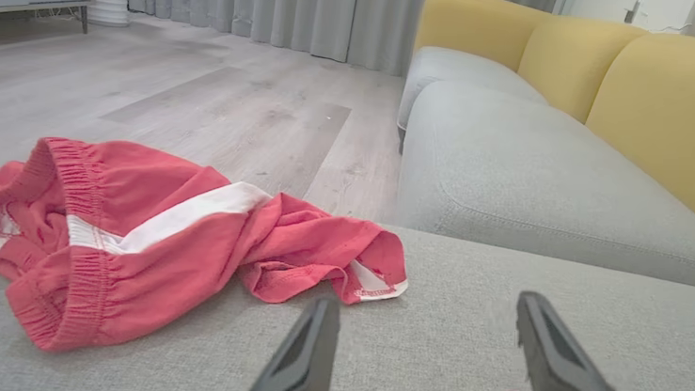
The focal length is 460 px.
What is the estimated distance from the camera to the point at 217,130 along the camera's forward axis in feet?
5.884

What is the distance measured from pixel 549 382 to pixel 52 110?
1.898 meters

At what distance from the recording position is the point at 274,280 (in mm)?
311

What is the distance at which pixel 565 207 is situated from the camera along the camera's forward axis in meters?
0.676

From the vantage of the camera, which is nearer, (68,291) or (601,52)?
(68,291)

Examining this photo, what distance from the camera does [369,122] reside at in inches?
90.62

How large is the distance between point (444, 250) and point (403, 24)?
3.540 m

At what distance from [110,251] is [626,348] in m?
0.348

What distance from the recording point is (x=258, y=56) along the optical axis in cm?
326.8

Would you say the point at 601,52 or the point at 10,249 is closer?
the point at 10,249

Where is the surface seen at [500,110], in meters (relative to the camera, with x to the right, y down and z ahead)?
(0.404, -0.226, 1.210)

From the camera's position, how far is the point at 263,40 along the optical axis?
3862mm

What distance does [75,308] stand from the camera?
0.814 ft

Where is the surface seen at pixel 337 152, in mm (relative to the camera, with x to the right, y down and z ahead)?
(-32, -158, 1820)

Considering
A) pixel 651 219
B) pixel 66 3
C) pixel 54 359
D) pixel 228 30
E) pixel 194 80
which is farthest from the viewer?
pixel 228 30

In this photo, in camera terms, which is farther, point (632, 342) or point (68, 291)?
point (632, 342)

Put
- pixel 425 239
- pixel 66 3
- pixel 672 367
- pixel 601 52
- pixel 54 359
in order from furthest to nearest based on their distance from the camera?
pixel 66 3 > pixel 601 52 > pixel 425 239 > pixel 672 367 > pixel 54 359

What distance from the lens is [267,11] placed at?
148.91 inches

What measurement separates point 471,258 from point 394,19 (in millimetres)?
3556

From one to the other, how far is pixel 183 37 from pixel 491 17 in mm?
1970

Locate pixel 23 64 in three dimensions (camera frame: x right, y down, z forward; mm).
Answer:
(-1260, -503, 2076)

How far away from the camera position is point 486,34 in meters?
2.734

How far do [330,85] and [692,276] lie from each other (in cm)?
250.4
